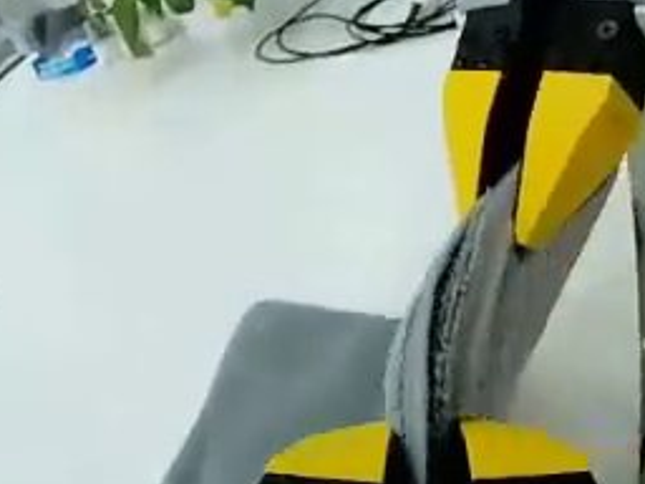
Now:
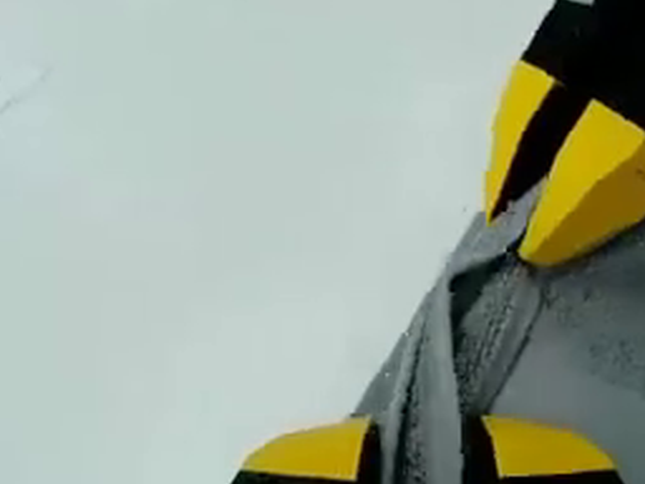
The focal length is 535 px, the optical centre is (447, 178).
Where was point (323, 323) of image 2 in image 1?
[182, 387]
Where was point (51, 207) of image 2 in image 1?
[50, 354]
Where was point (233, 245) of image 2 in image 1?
[141, 357]
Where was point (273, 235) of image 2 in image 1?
[158, 348]
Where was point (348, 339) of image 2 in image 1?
[193, 392]
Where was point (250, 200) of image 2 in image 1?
[146, 332]
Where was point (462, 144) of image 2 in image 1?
[246, 279]
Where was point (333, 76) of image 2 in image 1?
[182, 248]
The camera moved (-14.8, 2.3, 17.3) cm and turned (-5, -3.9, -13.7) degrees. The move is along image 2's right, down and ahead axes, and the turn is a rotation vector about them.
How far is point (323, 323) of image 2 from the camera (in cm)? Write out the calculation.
Same point in image 1: (182, 387)
Lens distortion: too large to triangulate
Depth ≈ 17.4 cm
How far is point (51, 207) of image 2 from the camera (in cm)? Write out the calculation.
Same point in image 1: (50, 354)
Lens distortion: too large to triangulate
Depth ≈ 20.1 cm
